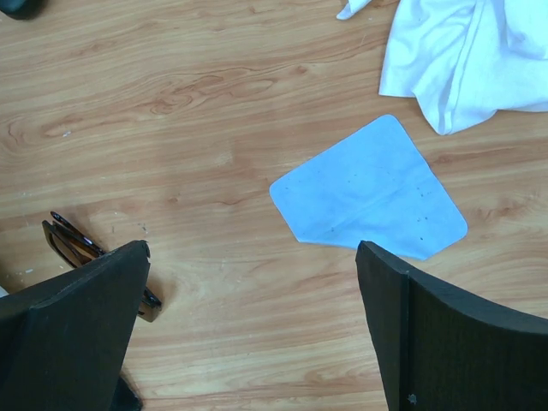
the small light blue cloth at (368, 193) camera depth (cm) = 34.9
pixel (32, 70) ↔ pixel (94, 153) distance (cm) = 12.6
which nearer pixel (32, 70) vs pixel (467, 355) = pixel (467, 355)
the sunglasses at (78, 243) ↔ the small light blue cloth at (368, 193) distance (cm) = 28.9
